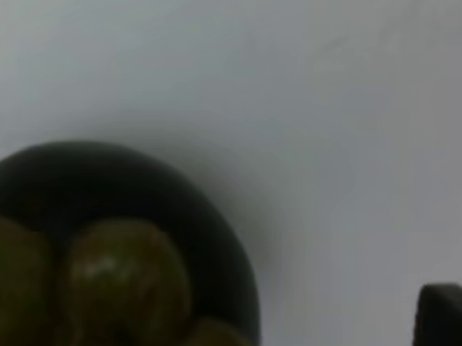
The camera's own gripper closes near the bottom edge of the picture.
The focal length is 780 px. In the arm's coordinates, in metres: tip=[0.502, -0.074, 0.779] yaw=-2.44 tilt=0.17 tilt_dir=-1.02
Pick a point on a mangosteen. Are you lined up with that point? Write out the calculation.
Mangosteen: pixel (83, 298)
Spot straight below the gripper: (146, 334)
Offset right in the image: about -0.009 m
Offset up in the image: about 0.006 m
Image right, in the arm's axes = (cos(yaw), sin(yaw)) = (cos(-2.44), sin(-2.44)) = (-0.764, -0.645)
Image up, in the arm's axes = (-sin(yaw), cos(yaw)) = (0.645, -0.764)
Move = offset right * image right + offset up * image up = -0.009 * (-0.764, -0.645) + 0.006 * (0.645, -0.764) = (0.011, 0.001) m
New position = tip + move = (0.502, -0.074) + (0.011, 0.001) = (0.513, -0.073) m
Length of the move = sqrt(0.011^2 + 0.001^2) = 0.011 m
Lined up (within 0.02 m)? 0.011 < 0.02, so yes
